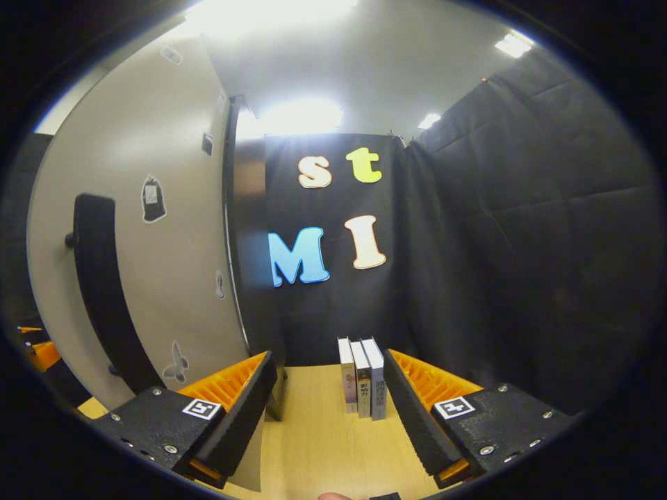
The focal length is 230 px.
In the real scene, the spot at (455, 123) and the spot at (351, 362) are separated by 1.099 meters, point to point.
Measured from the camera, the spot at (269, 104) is 1.890 meters away.
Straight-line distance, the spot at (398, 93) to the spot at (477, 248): 2.160 meters.
